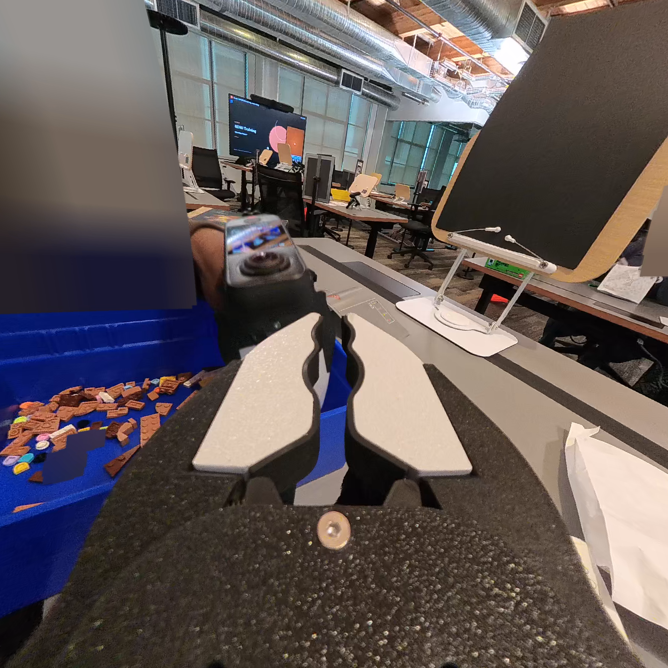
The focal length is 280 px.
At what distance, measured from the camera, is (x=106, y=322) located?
0.913 feet

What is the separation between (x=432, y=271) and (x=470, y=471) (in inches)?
169.89

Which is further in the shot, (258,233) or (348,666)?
(258,233)

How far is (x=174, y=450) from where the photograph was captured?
6.6cm

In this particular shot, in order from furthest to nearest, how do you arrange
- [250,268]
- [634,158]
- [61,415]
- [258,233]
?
[634,158]
[61,415]
[258,233]
[250,268]

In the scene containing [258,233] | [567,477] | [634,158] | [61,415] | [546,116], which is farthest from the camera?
[546,116]

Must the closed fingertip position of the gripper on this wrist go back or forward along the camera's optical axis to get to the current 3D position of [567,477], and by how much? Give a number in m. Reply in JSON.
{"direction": "forward", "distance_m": 0.153}

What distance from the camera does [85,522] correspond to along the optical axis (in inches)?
5.48

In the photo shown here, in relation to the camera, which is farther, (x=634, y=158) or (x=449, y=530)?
(x=634, y=158)

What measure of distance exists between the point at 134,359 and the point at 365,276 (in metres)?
0.59

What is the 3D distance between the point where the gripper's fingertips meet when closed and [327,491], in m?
0.19

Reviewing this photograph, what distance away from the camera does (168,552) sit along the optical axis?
1.83 inches

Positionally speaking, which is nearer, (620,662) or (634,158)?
(620,662)

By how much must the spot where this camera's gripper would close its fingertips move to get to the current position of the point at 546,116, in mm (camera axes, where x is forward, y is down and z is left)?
(365, -387, -386)

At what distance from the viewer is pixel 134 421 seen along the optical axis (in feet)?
0.88

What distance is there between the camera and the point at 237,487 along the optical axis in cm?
6.1

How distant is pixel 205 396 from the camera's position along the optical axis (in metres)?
0.08

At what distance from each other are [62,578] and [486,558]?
9.27 inches

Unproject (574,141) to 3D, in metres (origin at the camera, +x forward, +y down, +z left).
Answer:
(0.475, -0.327, -0.407)

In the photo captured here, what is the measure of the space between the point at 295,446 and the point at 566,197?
0.63m

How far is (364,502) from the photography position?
0.25 meters

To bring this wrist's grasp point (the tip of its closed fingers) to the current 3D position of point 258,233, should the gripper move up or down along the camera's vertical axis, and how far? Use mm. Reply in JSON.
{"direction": "up", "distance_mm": 54}

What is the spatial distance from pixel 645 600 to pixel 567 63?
2.524 feet

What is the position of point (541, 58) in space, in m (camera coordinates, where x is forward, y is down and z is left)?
(0.535, -0.526, -0.397)

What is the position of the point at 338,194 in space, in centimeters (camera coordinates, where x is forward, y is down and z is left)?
(325.0, -161.6, -5.4)

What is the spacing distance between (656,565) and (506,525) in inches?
10.97

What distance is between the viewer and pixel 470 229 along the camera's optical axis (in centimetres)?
59.0
